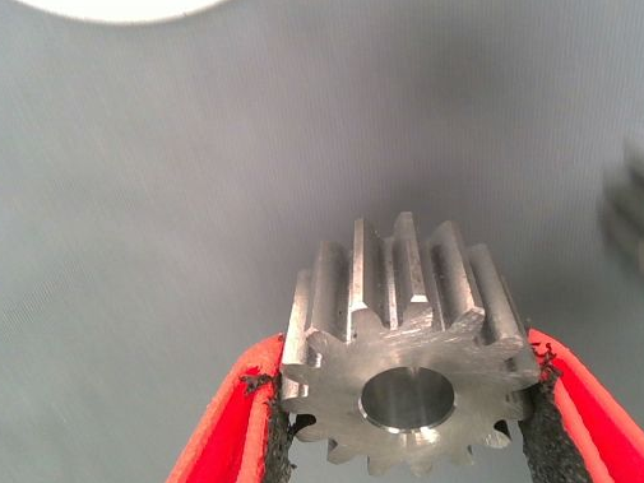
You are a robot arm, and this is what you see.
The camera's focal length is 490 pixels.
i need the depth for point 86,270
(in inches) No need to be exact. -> about 7 inches
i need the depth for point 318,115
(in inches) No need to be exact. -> about 5 inches
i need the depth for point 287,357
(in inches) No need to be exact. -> about 3 inches
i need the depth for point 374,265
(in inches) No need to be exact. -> about 3 inches
